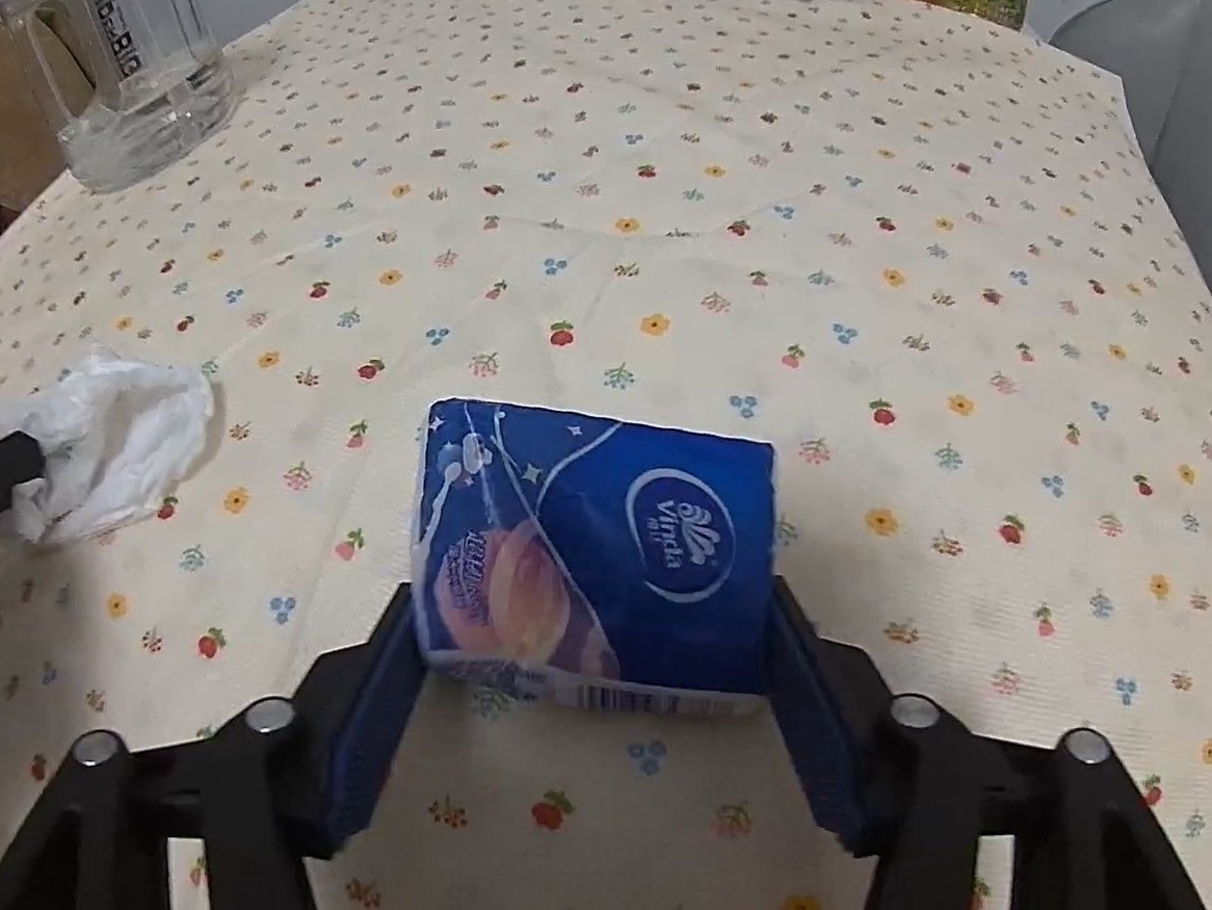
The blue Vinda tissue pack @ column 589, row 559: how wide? About 6.3 centimeters across.
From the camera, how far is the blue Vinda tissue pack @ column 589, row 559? The depth is 10.6 centimeters.
